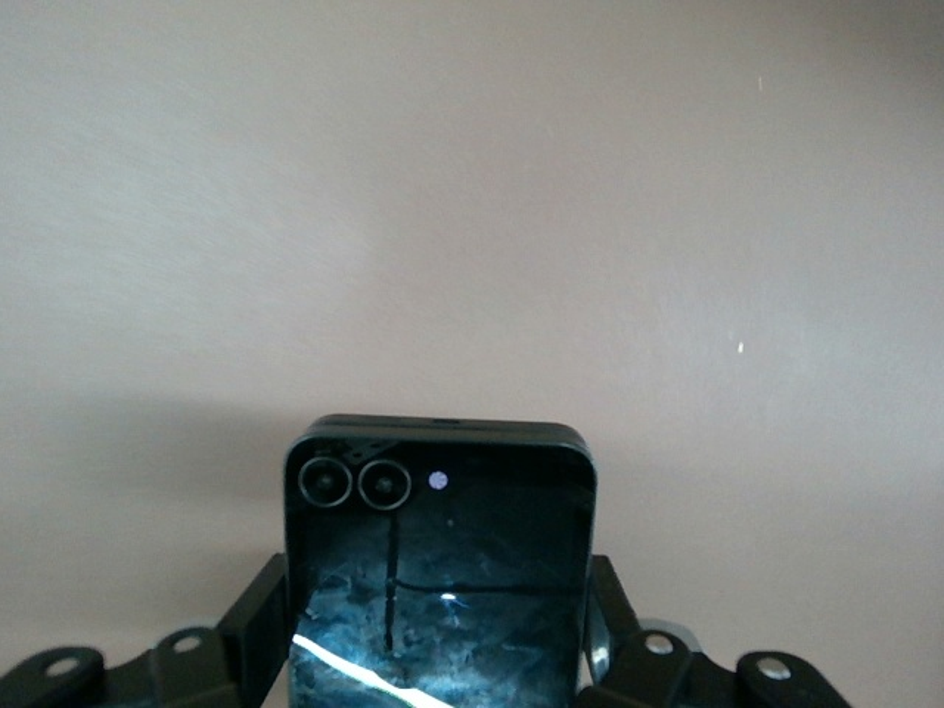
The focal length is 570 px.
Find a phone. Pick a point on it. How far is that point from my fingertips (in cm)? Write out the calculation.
Where the fingertips would meet: pixel (440, 576), depth ≈ 16.4 cm
Phone: pixel (437, 534), depth ≈ 13.7 cm
Ahead = object depth - fingertip depth = 13.7 - 16.4 = -2.7 cm
Right of the fingertips ≈ 0.1 cm
Down from the fingertips ≈ -2.0 cm
Total distance = √(ahead² + right² + down²) = √((-2.7)² + 0.1² + (-2.0)²) = 3.4 cm
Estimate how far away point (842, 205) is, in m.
0.303
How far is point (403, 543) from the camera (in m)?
0.137
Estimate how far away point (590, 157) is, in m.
0.258
